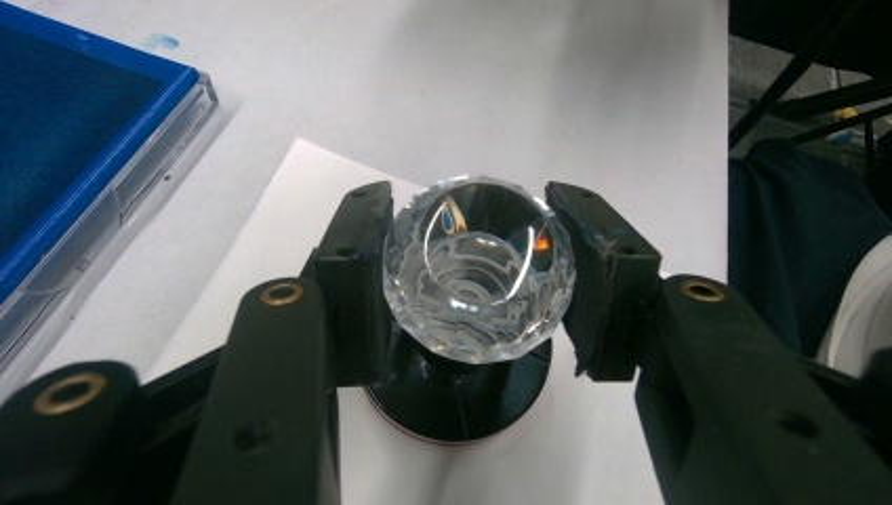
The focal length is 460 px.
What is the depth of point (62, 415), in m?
0.053
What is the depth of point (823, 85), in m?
1.191
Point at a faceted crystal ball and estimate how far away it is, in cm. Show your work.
Position in the image: (478, 266)
Endpoints: (479, 177), (479, 362)
Apparent size = 362 - 177 = 185 px
True size: about 3.6 cm
Depth = focal length * true size / apparent size = 460 * 3.6 / 185 = 9.0 cm
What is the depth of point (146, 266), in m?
0.137
